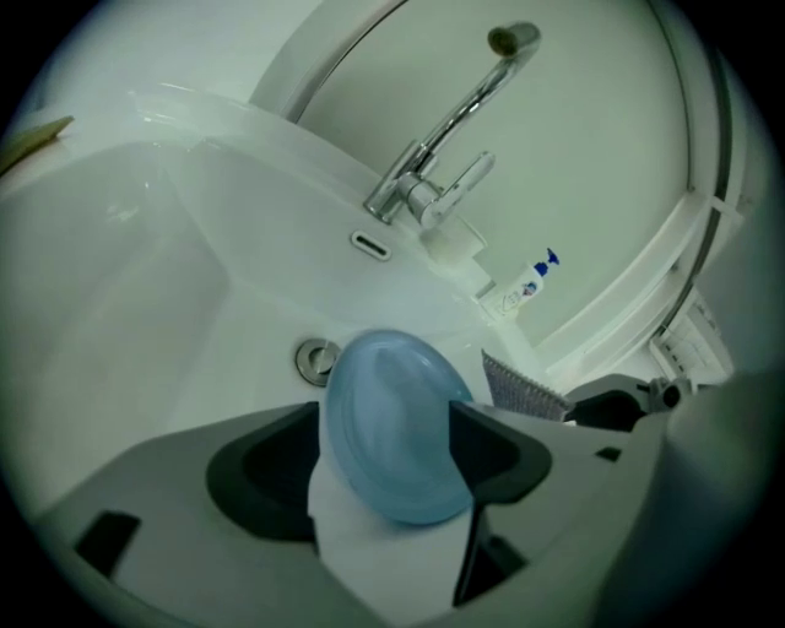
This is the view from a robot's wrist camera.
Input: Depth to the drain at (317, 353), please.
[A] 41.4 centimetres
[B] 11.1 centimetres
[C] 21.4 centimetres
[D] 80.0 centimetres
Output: C
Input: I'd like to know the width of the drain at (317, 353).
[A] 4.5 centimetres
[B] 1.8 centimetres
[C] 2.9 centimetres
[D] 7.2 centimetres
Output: A
